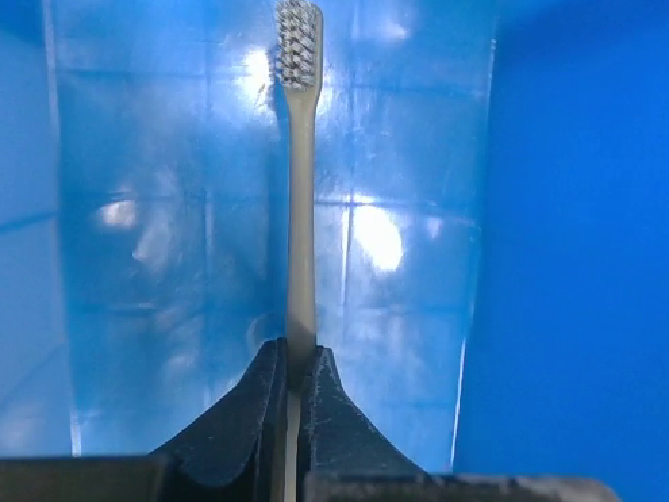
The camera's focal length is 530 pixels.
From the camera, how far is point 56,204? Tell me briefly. Approximately 5.7 inches.
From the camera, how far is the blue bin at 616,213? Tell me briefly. Approximately 4.2 inches.
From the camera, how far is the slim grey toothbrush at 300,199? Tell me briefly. Approximately 5.2 inches.
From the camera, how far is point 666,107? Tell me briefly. Approximately 3.7 inches.
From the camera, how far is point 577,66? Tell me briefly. Approximately 4.7 inches.
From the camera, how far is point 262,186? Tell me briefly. Approximately 6.1 inches.
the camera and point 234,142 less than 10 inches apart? yep
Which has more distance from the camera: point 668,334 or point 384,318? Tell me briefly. I think point 384,318.
